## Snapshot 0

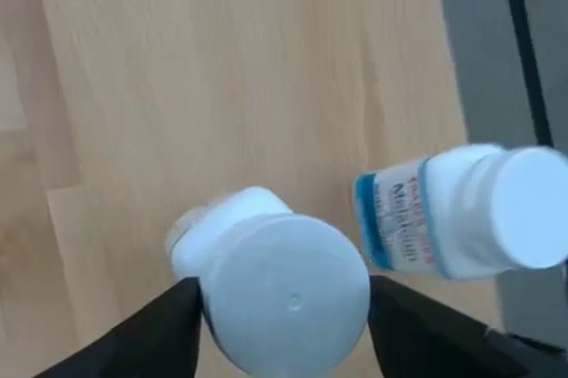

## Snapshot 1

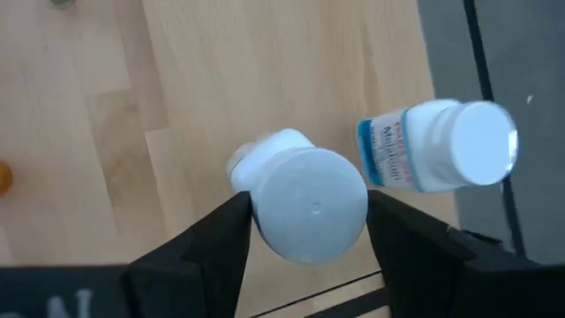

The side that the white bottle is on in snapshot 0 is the right.
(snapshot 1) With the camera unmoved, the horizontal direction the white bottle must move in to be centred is left.
